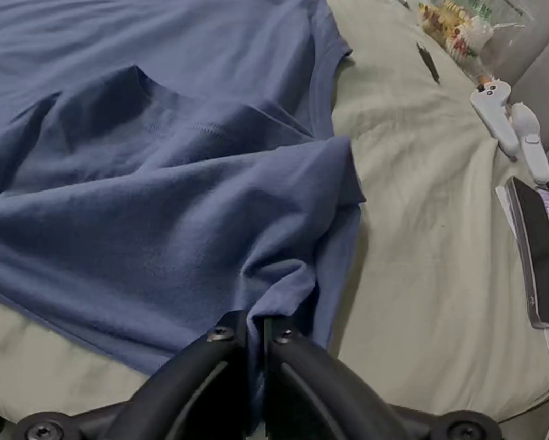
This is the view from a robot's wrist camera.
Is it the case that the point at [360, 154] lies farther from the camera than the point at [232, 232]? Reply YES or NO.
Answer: YES
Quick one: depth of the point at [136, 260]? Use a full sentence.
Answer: The estimated depth of the point at [136, 260] from the camera is 11.7 cm.
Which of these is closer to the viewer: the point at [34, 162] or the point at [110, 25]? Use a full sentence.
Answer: The point at [34, 162] and the point at [110, 25] differ in depth, and the closer of them is the point at [34, 162].
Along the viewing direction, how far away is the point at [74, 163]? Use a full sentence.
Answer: The estimated depth of the point at [74, 163] from the camera is 12.7 cm.
